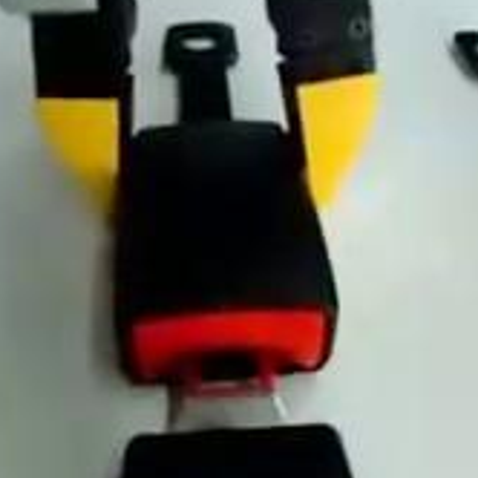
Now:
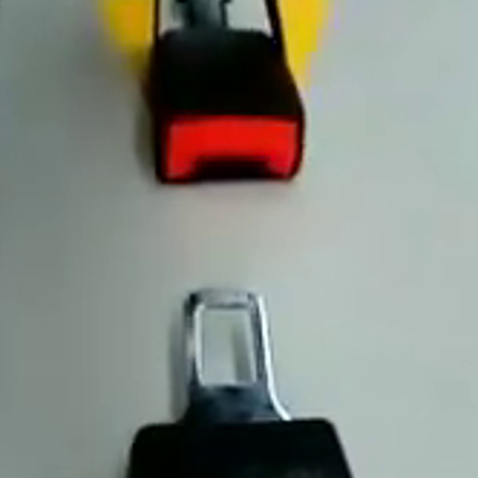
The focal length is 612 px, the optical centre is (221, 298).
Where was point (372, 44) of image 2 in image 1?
out of view
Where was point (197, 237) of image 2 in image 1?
out of view
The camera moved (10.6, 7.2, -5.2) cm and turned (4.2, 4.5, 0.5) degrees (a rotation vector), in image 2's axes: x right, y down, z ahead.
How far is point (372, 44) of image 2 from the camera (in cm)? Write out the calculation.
In image 1: out of view, so can't triangulate
Depth ≈ 27.4 cm
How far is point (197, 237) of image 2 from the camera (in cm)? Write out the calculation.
In image 1: out of view, so can't triangulate
Depth ≈ 19.4 cm
